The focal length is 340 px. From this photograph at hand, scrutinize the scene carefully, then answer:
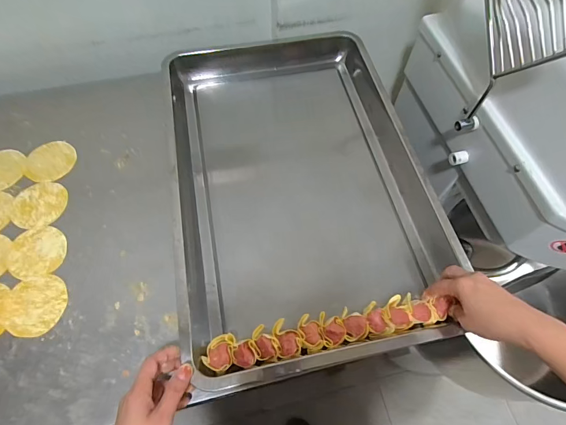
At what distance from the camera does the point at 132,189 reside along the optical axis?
1.842ft

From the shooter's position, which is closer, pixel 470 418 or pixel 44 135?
pixel 44 135

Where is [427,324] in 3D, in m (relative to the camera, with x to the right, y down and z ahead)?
(0.188, 0.146, 0.443)

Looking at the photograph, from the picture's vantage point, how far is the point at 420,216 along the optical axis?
21.31 inches

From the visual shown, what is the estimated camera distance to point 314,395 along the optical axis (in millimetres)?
1116

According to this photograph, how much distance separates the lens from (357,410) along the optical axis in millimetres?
1104

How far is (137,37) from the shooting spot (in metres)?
0.67

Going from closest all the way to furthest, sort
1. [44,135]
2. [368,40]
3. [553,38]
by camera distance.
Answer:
[553,38], [44,135], [368,40]

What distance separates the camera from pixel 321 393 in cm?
111.8

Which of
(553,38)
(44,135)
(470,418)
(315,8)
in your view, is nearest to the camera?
(553,38)

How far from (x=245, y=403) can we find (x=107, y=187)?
89.4cm

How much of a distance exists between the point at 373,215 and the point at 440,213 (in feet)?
0.32

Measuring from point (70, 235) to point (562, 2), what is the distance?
2.318ft

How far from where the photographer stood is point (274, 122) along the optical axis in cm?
63.7

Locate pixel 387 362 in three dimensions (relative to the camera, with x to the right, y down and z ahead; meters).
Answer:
(0.350, 0.506, 1.142)

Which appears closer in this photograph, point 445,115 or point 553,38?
point 553,38

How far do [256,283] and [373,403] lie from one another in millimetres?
872

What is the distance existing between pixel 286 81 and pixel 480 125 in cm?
35.9

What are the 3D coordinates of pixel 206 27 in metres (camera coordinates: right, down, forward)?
(-0.152, -0.368, 0.676)

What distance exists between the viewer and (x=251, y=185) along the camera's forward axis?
577 millimetres

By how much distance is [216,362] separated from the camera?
411 mm

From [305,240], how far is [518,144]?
351mm
